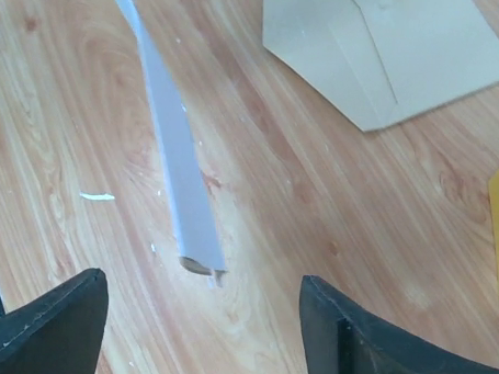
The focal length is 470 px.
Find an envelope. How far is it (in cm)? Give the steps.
Location: (381, 33)
Endpoints: (282, 59), (491, 28)
Span in pixels = sqrt((491 - 282)^2 + (59 - 28)^2) = 211 px
Actual span: about 16.5 cm
Distance = focal length * actual span / span in pixels = 470 * 16.5 / 211 = 36.8 cm
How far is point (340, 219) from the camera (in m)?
0.355
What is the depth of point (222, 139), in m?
0.393
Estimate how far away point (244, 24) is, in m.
0.419
